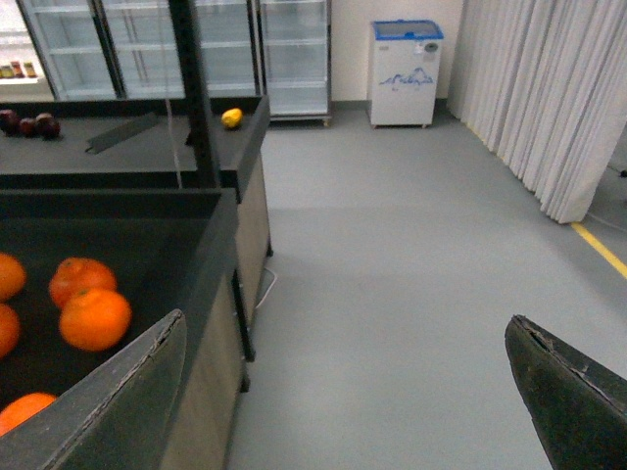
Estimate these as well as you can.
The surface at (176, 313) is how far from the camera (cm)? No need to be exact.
10 centimetres, roughly.
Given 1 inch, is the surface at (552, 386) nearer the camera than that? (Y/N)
N
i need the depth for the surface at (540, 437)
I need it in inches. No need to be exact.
3 inches or so.
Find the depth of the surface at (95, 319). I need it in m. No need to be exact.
The surface at (95, 319) sits about 0.57 metres away.
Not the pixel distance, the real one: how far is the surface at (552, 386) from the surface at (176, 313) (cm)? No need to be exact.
Close to 9 centimetres.
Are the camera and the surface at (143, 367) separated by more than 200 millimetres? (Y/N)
N
